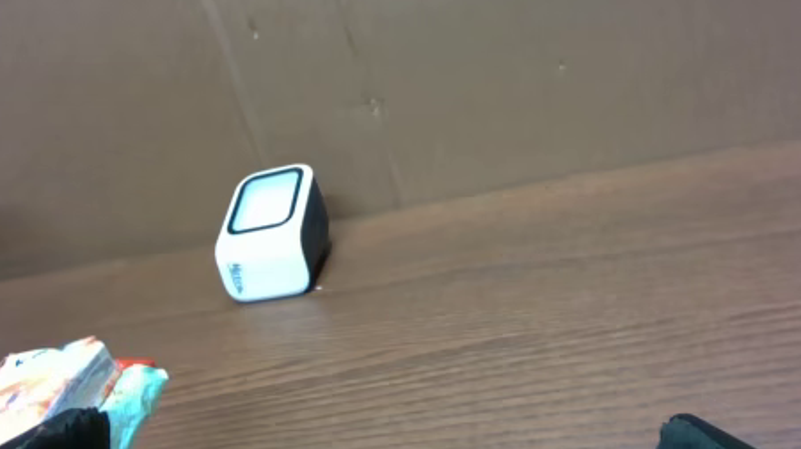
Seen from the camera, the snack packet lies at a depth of 24.4 cm.
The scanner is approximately 11.9 cm in width.
